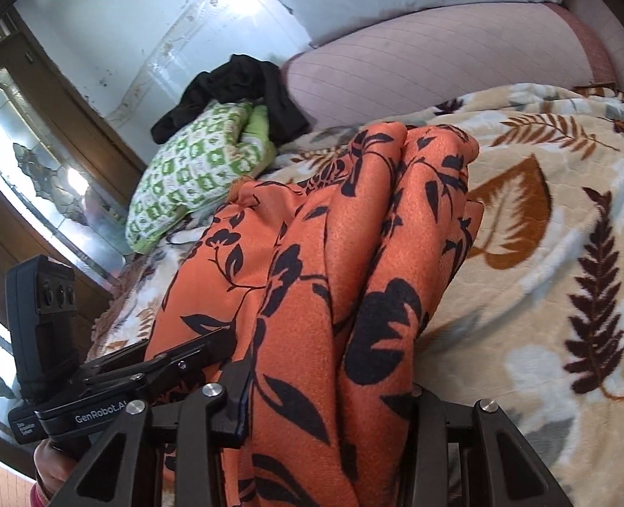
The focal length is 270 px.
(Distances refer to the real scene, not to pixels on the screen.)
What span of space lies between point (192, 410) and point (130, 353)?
14.8cm

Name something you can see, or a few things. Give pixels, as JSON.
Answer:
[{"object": "glazed wooden door", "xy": [36, 147]}]

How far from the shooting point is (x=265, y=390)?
6.4cm

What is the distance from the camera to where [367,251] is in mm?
80

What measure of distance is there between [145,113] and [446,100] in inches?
46.82

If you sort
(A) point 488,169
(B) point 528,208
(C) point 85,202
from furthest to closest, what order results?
(C) point 85,202, (A) point 488,169, (B) point 528,208

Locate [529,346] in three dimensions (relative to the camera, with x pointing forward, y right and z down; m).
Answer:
(0.135, 0.158, 0.064)

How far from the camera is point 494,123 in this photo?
0.925ft

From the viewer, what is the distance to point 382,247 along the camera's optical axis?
0.265 feet

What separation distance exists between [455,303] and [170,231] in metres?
0.689

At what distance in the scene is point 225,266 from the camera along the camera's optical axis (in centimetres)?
18.6

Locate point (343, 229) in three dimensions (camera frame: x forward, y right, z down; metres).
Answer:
(0.081, 0.010, -0.007)

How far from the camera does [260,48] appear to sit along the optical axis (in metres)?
0.629

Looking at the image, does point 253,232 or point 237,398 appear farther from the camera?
point 253,232

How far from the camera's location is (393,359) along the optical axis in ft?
0.210

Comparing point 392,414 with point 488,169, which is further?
point 488,169

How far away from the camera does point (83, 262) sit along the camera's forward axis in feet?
2.664

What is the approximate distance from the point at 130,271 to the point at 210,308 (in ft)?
2.345
